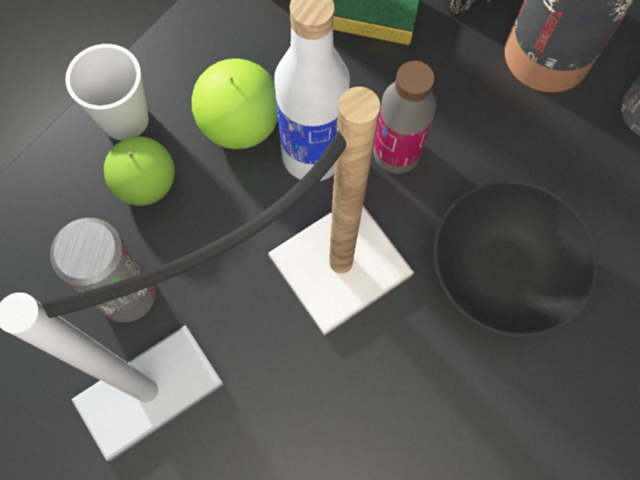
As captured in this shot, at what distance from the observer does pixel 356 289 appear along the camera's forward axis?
0.66m

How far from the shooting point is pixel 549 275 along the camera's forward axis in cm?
67.6

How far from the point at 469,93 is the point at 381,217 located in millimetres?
163

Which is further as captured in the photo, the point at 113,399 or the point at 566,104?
the point at 566,104

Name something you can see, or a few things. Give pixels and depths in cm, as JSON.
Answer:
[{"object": "can", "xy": [100, 264], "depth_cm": 54.5}, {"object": "bottle", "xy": [309, 87], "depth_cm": 56.3}]

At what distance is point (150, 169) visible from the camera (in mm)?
657

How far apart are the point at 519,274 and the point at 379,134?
0.18 meters

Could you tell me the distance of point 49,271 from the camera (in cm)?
68.2

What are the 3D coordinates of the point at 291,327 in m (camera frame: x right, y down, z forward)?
(-0.026, 0.079, 0.667)

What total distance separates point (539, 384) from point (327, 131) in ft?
0.95

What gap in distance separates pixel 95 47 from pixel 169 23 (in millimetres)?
124

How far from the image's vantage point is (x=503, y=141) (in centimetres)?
72.9

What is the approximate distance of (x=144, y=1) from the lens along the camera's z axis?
165.3 centimetres

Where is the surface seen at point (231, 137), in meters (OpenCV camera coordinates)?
(-0.081, -0.093, 0.673)

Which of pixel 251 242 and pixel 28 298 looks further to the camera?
pixel 251 242

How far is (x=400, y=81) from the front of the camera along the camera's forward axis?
59.2 cm

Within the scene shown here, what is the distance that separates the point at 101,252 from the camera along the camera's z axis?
0.55 meters

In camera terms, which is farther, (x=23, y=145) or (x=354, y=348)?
(x=23, y=145)
